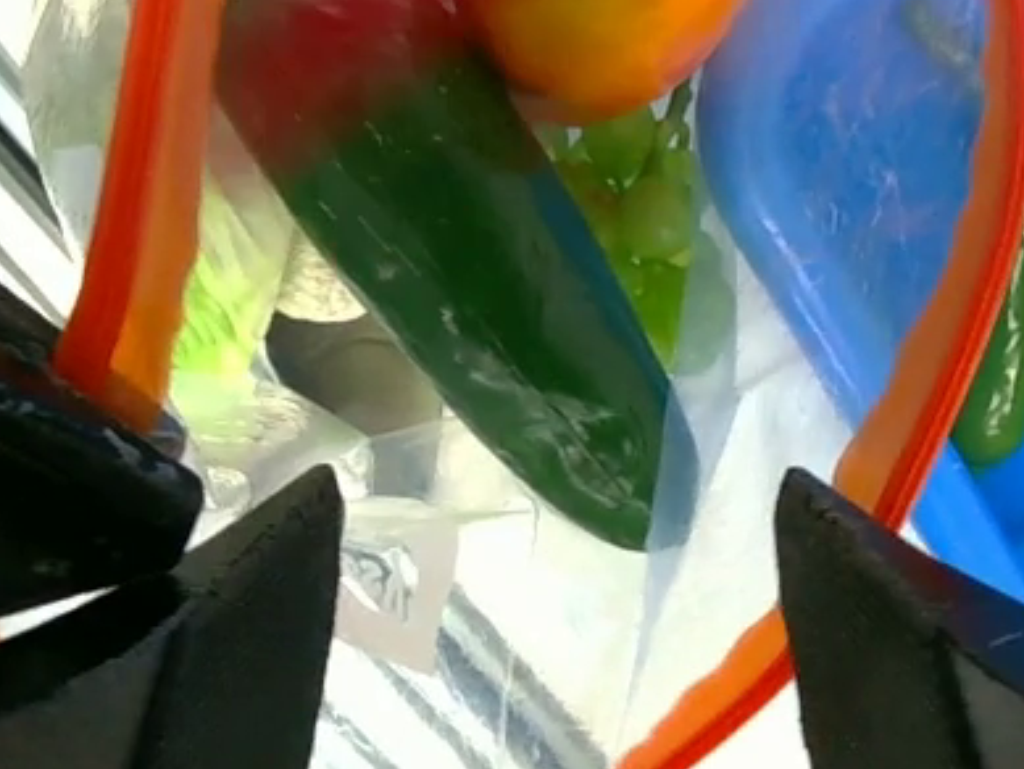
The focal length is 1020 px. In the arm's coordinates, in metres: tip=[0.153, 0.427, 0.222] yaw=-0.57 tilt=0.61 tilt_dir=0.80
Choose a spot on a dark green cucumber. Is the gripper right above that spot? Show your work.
Dark green cucumber: at (438, 206)
Where the gripper would land: (530, 409)
Gap right in the image ≈ -0.015 m
Gap up in the image ≈ 0.039 m
Image right, in the arm's axes = (cos(yaw), sin(yaw)) = (cos(-0.57), sin(-0.57)) = (0.842, -0.540)
Image up, in the arm's axes = (-sin(yaw), cos(yaw)) = (0.540, 0.842)
Move = gap right × image right + gap up × image up = -0.015 × (0.842, -0.540) + 0.039 × (0.540, 0.842) = (0.008, 0.041) m
Goal = tip + move = (0.153, 0.427) + (0.008, 0.041) = (0.161, 0.468) m
Length of the move = √(0.008² + 0.041²) = 0.042 m
Lined up (within 0.02 m)? 0.042 ≥ 0.02, so no
